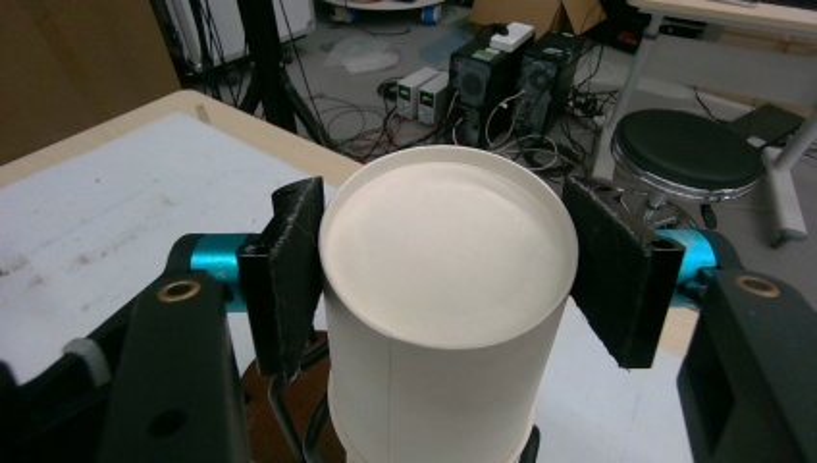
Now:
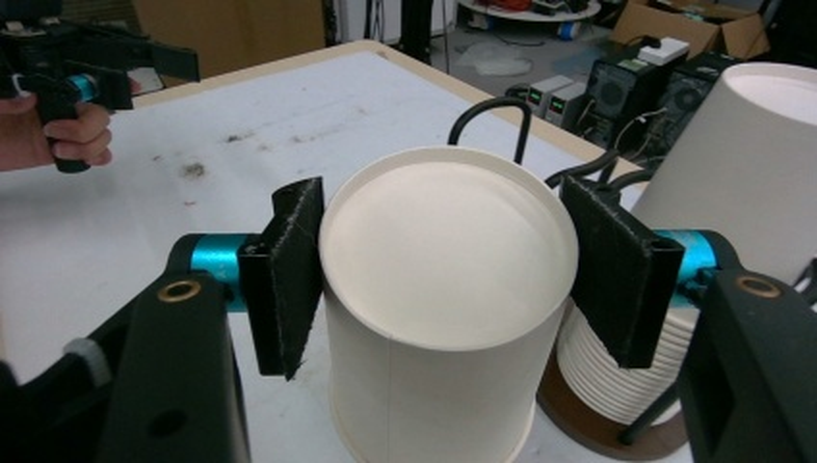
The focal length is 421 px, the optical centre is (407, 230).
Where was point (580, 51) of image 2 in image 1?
[445, 34]
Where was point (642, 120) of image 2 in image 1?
[504, 106]
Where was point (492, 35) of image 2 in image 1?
[357, 28]
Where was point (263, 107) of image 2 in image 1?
[42, 217]
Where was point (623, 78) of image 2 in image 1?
[479, 68]
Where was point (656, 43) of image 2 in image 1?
[503, 30]
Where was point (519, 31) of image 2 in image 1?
[384, 21]
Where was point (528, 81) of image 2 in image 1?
[398, 76]
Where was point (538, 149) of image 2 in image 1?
hidden
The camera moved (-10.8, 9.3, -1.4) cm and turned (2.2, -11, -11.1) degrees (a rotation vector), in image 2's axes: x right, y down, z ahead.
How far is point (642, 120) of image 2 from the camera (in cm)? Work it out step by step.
Match in image 1: (504, 106)
Lens distortion: small
Corrected for the turn = (504, 106) rotated by (-2.2, 11, 11.1) degrees = (615, 145)
Disparity in x = 615 - 642 = -27 px
Pixels from centre = 615 - 407 = 208 px
Depth = (focal length * move right - pixels from centre * move ahead) / disparity = (421 * (-10.8) - 208 * (-1.4)) / (-27) = (-4546.8 - (-291.2)) / (-27) = -4255.6 / (-27) = 157.6 cm
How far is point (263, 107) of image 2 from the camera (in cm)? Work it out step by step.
Match in image 1: (42, 217)
Lens distortion: small
Corrected for the turn = (42, 217) rotated by (-2.2, 11, 11.1) degrees = (171, 180)
Disparity in x = 171 - 263 = -92 px
Pixels from centre = 171 - 407 = -236 px
Depth = (focal length * move right - pixels from centre * move ahead) / disparity = (421 * (-10.8) - (-236) * (-1.4)) / (-92) = (-4546.8 - 330.4) / (-92) = -4877.2 / (-92) = 53.0 cm
